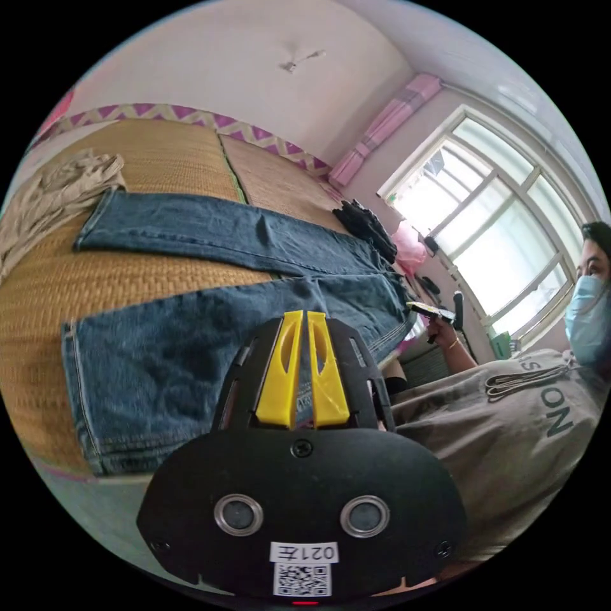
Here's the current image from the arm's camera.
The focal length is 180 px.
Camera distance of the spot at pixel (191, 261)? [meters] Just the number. 0.284
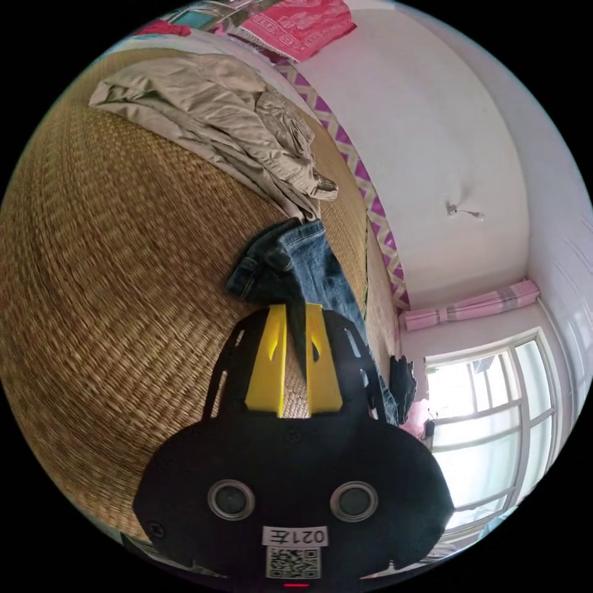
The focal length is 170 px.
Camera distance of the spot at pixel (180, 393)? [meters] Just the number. 0.124
